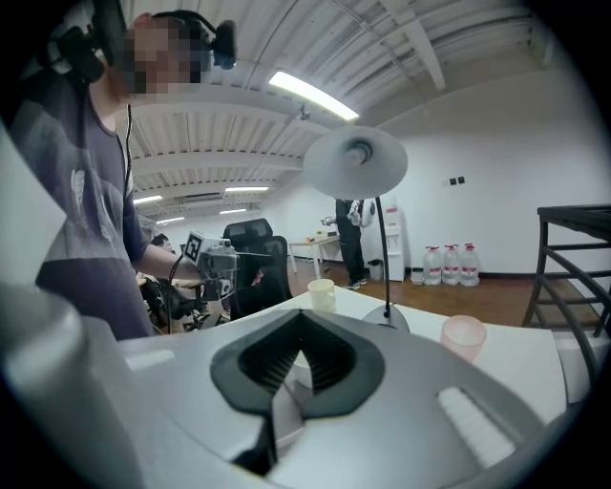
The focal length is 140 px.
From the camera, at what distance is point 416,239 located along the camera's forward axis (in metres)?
1.914

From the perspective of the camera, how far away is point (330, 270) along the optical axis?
306.1cm

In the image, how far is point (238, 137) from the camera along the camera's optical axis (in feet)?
7.422

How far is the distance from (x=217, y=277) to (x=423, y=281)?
2434mm

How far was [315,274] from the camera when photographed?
305.6 centimetres

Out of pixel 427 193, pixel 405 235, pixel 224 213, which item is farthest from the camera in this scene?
pixel 224 213

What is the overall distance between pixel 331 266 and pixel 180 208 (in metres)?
5.255

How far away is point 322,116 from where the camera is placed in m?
1.971

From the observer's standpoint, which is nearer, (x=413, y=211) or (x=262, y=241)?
(x=262, y=241)

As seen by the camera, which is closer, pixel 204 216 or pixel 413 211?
pixel 413 211

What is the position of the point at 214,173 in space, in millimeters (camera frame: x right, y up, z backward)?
(-2427, 1800, -3372)

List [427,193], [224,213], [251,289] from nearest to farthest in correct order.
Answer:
[251,289] < [427,193] < [224,213]

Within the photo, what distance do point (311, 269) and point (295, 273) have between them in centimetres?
40.1

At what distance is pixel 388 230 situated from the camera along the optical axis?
197.5cm

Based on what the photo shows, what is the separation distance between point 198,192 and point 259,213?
2188 mm

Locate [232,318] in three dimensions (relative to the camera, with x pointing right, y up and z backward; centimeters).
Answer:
(-50.7, -57.1, -89.5)

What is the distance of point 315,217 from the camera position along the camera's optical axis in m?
3.719

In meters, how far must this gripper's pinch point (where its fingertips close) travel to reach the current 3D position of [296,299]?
0.510

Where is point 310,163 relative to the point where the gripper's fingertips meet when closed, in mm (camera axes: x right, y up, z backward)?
(17, 151, -68)

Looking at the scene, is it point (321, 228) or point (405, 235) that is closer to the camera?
point (405, 235)

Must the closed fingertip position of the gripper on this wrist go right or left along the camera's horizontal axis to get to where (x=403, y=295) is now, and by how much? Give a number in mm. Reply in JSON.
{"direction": "right", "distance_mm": 1318}

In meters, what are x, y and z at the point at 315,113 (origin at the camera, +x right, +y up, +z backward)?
(0.203, 2.042, -1.887)

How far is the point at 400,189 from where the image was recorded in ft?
6.491

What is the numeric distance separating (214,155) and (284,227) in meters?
3.071

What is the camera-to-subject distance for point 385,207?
6.471ft

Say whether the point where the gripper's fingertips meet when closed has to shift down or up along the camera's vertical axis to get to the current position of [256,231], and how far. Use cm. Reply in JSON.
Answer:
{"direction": "up", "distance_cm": 10.6}

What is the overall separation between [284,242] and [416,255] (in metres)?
2.169
